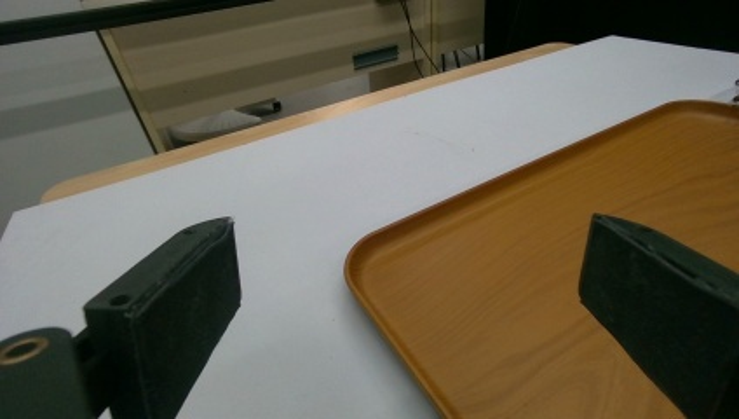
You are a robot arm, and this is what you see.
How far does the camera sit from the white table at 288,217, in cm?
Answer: Approximately 28 cm.
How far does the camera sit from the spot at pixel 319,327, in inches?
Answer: The depth is 8 in.
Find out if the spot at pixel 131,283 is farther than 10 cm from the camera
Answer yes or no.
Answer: No
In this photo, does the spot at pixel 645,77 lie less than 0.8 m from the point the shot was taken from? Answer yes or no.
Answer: Yes
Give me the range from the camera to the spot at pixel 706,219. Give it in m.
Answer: Roughly 0.23 m.
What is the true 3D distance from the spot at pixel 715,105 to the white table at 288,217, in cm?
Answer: Around 38 cm.
